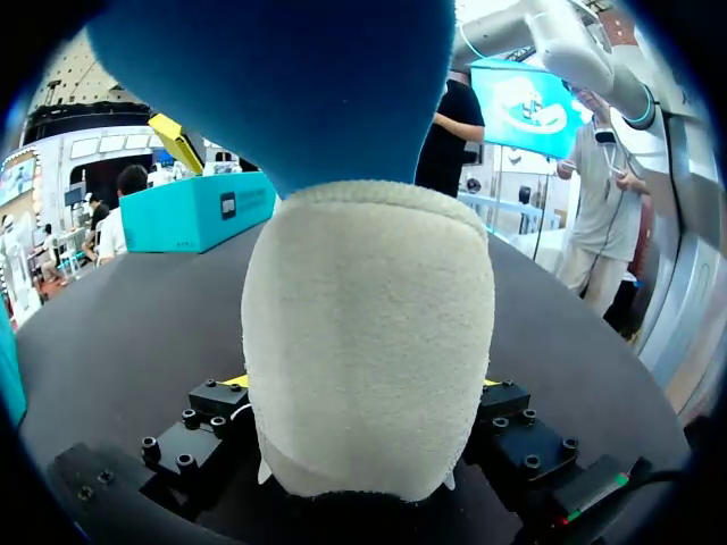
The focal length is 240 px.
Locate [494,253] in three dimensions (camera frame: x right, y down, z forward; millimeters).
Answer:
(268, -49, 430)

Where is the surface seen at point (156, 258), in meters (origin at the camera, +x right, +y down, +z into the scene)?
(-0.401, -0.038, 0.342)

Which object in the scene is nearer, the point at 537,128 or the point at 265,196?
the point at 265,196

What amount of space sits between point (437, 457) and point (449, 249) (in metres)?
0.049

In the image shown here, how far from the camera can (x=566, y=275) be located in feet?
2.809

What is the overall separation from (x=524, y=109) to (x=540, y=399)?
1.633 m

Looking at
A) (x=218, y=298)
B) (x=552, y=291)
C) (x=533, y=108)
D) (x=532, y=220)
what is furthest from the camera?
(x=532, y=220)

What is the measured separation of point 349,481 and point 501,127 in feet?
5.425

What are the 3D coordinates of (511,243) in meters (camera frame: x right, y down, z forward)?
(1.364, -0.312, 1.863)

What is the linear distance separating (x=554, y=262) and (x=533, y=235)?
0.338 meters

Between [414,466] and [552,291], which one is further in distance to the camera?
[552,291]

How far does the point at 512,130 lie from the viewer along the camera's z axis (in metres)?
1.040

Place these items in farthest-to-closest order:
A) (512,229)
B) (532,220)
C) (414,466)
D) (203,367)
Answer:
(512,229) > (532,220) > (203,367) > (414,466)

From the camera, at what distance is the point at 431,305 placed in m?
0.044

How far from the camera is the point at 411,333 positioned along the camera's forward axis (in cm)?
4.3

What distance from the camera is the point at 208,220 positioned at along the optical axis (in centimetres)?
37.6

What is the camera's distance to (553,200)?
2.276 m

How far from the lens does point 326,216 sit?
44mm

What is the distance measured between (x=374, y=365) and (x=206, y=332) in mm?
201

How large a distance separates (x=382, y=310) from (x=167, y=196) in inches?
19.02

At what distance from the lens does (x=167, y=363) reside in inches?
5.35

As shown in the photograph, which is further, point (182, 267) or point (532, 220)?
point (532, 220)

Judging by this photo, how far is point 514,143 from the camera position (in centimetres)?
107.5
